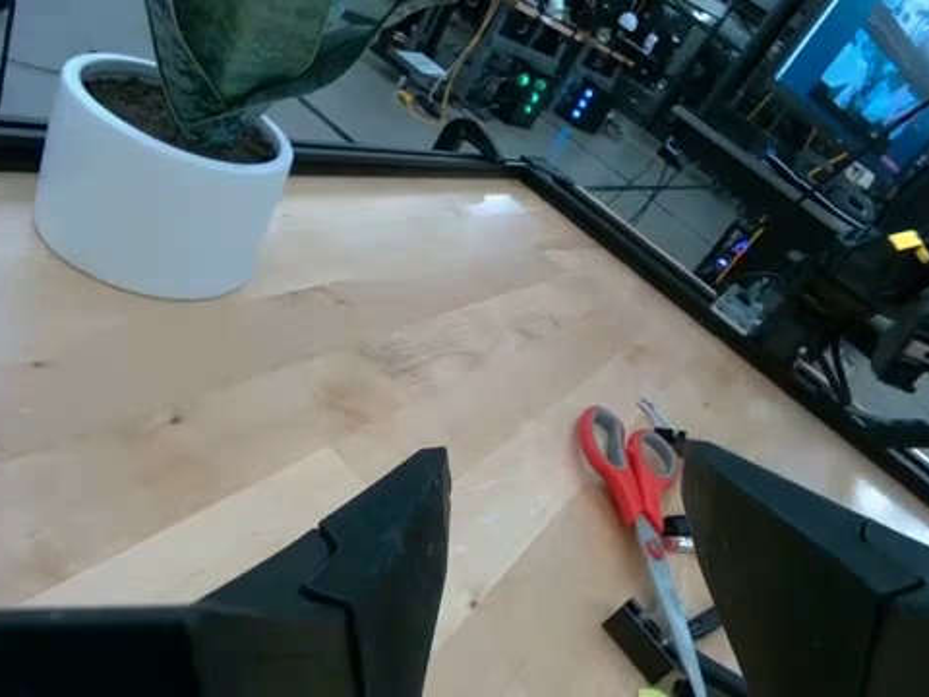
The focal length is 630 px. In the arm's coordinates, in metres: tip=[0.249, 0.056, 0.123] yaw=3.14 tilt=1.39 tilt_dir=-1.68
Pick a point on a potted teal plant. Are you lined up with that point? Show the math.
Potted teal plant: at (165, 165)
Spot straight below the gripper: below the picture
Offset right in the picture ≈ -0.128 m
Offset up in the picture ≈ 0.166 m
Picture right, in the arm's axes = (cos(yaw), sin(yaw)) = (cos(3.14), sin(3.14)) = (-1.000, 0.002)
Picture up, in the arm's axes = (-sin(yaw), cos(yaw)) = (-0.002, -1.000)
Move = offset right * picture right + offset up * picture up = -0.128 * (-1.000, 0.002) + 0.166 * (-0.002, -1.000) = (0.128, -0.166) m
Goal = tip + move = (0.249, 0.056) + (0.128, -0.166) = (0.377, -0.110) m
Distance to move = sqrt(0.128^2 + (-0.166)^2) = 0.210 m
Lined up (within 0.02 m)? 0.210 >= 0.02, so no
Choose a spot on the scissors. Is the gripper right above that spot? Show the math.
Scissors: at (635, 465)
Spot straight below the gripper: below the picture
Offset right in the picture ≈ 0.149 m
Offset up in the picture ≈ 0.196 m
Picture right, in the arm's axes = (cos(yaw), sin(yaw)) = (cos(3.14), sin(3.14)) = (-1.000, 0.002)
Picture up, in the arm's axes = (-sin(yaw), cos(yaw)) = (-0.002, -1.000)
Move = offset right * picture right + offset up * picture up = 0.149 * (-1.000, 0.002) + 0.196 * (-0.002, -1.000) = (-0.149, -0.196) m
Goal = tip + move = (0.249, 0.056) + (-0.149, -0.196) = (0.100, -0.140) m
Distance to move = sqrt((-0.149)^2 + (-0.196)^2) = 0.246 m
Lined up (within 0.02 m)? 0.246 >= 0.02, so no
